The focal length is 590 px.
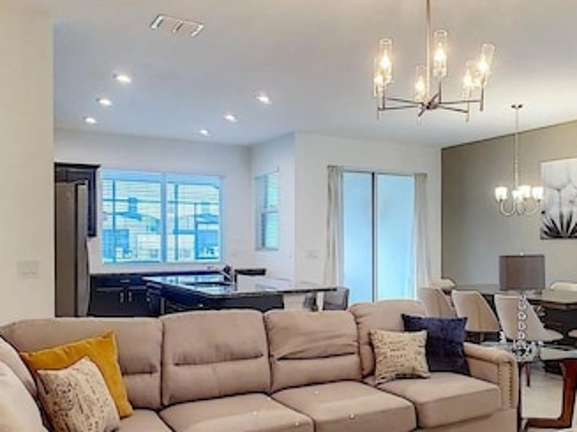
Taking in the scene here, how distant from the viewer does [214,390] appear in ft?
10.3

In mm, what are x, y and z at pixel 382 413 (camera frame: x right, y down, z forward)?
(476, 1007, 2915)

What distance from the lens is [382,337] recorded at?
354cm

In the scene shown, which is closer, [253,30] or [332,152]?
[253,30]

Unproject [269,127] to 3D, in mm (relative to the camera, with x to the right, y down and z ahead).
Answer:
(-213, -1115, 7918)

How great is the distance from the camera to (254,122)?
7.63m

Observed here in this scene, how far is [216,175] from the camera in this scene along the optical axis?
9312 millimetres

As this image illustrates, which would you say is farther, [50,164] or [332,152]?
[332,152]

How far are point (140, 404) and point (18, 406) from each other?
1.12m

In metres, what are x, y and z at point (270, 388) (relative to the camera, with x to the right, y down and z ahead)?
(-0.09, 0.97, 3.29)

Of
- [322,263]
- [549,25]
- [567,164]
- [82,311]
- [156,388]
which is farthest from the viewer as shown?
[322,263]

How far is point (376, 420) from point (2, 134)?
118 inches

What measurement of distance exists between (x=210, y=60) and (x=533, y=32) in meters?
2.57

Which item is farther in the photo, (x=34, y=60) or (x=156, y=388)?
(x=34, y=60)

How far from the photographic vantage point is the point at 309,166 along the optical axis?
815 cm

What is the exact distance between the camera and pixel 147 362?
309cm

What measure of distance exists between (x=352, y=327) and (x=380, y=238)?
17.6 feet

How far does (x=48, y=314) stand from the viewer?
4184 mm

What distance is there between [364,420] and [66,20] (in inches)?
130

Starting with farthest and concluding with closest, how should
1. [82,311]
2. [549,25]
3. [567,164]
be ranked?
1. [567,164]
2. [82,311]
3. [549,25]

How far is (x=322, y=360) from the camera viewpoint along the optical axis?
136 inches

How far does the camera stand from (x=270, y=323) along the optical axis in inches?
137

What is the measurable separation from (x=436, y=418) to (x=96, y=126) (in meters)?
6.48
